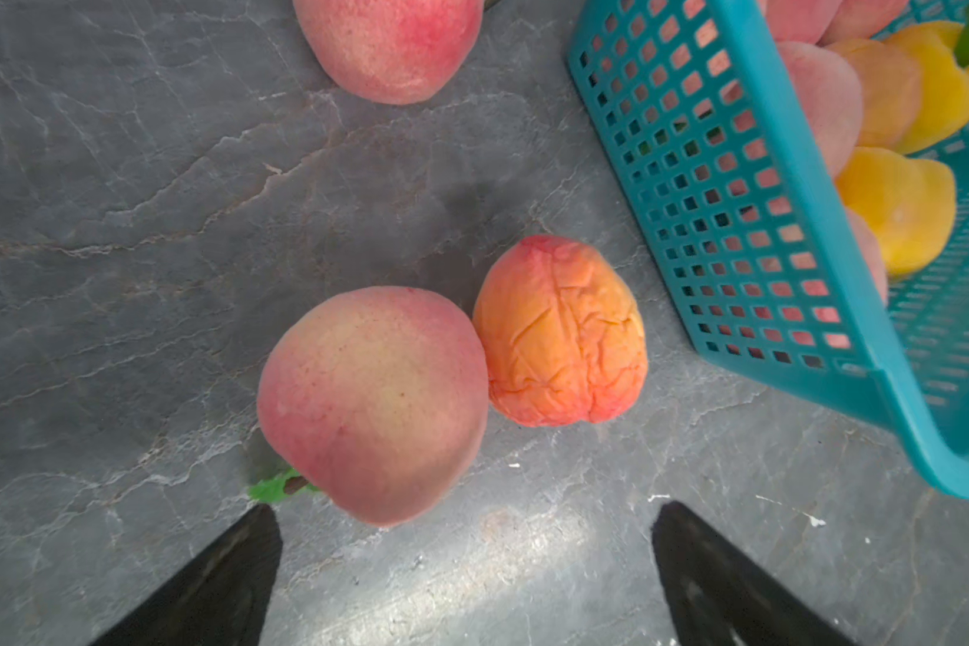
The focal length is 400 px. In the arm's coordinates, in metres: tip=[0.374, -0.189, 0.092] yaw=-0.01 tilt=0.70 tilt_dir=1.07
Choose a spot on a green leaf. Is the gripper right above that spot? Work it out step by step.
Green leaf: pixel (286, 485)
Where the gripper would land: (437, 491)
Offset right in the picture ≈ -0.042 m
Offset up in the picture ≈ -0.001 m
Picture right, in the arm's axes = (cos(yaw), sin(yaw)) = (cos(-0.01), sin(-0.01)) = (1.000, -0.010)
Picture up, in the arm's axes = (-sin(yaw), cos(yaw)) = (0.010, 1.000)
Move = offset right * picture right + offset up * picture up = -0.042 * (1.000, -0.010) + (-0.001) * (0.010, 1.000) = (-0.042, -0.001) m
Target = tip + move = (0.374, -0.189) + (-0.042, -0.001) = (0.332, -0.190) m
Distance to move = sqrt((-0.042)^2 + (-0.001)^2) = 0.042 m
Lined up (within 0.02 m)? 0.042 >= 0.02, so no
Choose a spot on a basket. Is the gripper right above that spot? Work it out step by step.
Basket: pixel (926, 367)
Where the gripper would land: (437, 491)
Offset right in the picture ≈ 0.224 m
Offset up in the picture ≈ 0.031 m
Picture right, in the arm's axes = (cos(yaw), sin(yaw)) = (cos(-0.01), sin(-0.01)) = (1.000, -0.010)
Picture up, in the arm's axes = (-sin(yaw), cos(yaw)) = (0.010, 1.000)
Move = offset right * picture right + offset up * picture up = 0.224 * (1.000, -0.010) + 0.031 * (0.010, 1.000) = (0.224, 0.029) m
Target = tip + move = (0.374, -0.189) + (0.224, 0.029) = (0.598, -0.160) m
Distance to move = sqrt(0.224^2 + 0.029^2) = 0.226 m
Lined up (within 0.02 m)? 0.226 >= 0.02, so no
